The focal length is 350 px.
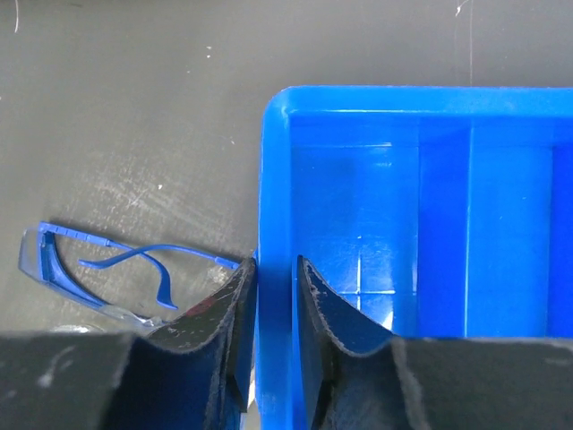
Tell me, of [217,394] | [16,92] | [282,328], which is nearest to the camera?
[217,394]

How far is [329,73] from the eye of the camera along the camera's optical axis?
0.691ft

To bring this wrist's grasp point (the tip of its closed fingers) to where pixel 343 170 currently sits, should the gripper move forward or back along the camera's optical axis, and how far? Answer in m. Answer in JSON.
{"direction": "forward", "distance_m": 0.061}

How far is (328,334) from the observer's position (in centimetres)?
7.4

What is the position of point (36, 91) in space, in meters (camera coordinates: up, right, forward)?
(0.076, -0.150, 0.208)

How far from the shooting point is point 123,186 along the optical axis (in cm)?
21.2

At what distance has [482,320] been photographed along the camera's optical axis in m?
0.218

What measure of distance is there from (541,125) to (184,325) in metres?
0.162

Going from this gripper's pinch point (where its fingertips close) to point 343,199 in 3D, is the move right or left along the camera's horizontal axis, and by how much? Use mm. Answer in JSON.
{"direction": "right", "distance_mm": 38}

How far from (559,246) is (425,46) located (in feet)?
0.476

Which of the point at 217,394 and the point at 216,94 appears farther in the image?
the point at 216,94

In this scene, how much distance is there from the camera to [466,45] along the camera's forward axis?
21.1 centimetres

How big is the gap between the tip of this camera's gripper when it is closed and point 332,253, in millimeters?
71

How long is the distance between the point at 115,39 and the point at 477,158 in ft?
0.752

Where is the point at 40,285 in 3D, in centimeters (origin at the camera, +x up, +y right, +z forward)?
(-4.2, -15.2, 21.4)

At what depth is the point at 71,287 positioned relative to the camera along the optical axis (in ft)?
0.702

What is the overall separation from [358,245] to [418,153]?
6.6cm

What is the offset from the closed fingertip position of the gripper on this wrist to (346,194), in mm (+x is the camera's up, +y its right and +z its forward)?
(34, 40, 62)

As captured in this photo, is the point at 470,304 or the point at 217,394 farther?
the point at 470,304

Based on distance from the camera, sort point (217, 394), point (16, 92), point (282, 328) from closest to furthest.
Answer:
point (217, 394) → point (282, 328) → point (16, 92)

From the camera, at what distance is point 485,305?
217mm

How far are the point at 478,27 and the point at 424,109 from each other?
0.421 feet

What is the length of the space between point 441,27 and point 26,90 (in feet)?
0.831

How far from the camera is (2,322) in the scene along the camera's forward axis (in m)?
0.215

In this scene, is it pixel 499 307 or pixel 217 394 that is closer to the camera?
pixel 217 394

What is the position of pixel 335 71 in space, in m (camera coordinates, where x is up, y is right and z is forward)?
(0.088, 0.029, 0.211)

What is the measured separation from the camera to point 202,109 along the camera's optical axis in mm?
210
